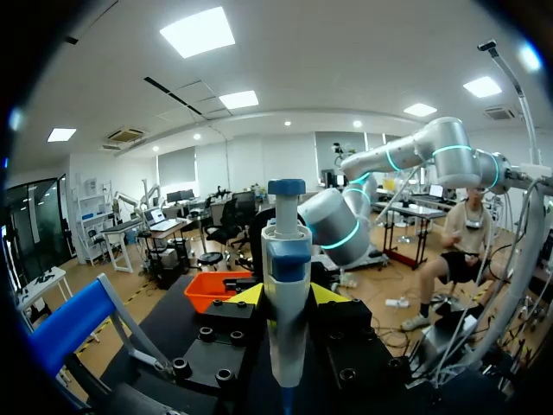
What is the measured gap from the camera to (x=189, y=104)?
2.353 m

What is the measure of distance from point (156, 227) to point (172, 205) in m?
3.872

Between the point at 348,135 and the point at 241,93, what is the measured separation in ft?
12.590

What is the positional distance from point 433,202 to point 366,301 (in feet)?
6.786

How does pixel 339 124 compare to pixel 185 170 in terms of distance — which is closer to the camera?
pixel 339 124

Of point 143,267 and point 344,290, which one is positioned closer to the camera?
point 344,290

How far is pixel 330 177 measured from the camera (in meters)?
5.092

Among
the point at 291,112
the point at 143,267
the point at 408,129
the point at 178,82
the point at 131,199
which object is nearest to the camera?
the point at 178,82

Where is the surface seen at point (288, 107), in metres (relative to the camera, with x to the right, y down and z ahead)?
(0.051, -2.234, 3.304)

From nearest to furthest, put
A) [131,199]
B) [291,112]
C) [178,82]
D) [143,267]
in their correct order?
[178,82], [131,199], [143,267], [291,112]

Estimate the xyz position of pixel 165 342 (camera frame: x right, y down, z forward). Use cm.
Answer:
(-34.6, 36.5, 34.8)

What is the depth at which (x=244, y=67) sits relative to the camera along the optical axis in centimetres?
168.2

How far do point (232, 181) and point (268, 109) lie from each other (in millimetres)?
2529

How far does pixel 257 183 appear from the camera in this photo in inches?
189.50

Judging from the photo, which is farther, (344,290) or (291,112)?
(291,112)

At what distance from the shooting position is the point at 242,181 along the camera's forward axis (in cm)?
514.8

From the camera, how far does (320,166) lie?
17.237 ft

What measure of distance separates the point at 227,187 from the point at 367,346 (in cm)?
554.4

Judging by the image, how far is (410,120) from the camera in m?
3.352

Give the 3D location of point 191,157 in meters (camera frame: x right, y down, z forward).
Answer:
(-2.943, -1.829, 4.990)

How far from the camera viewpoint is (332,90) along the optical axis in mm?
2475

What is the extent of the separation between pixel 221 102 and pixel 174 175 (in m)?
3.560

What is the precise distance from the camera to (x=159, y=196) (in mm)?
2777
